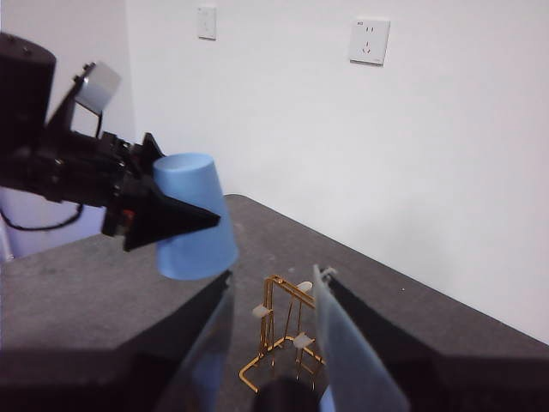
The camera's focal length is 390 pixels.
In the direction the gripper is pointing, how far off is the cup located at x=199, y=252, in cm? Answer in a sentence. To be level with the cup located at x=199, y=252, the gripper must still advance 20.4 cm.
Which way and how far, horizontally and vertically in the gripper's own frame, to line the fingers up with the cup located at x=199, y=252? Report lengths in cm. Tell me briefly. Go 7.6 cm left and 9.9 cm down.
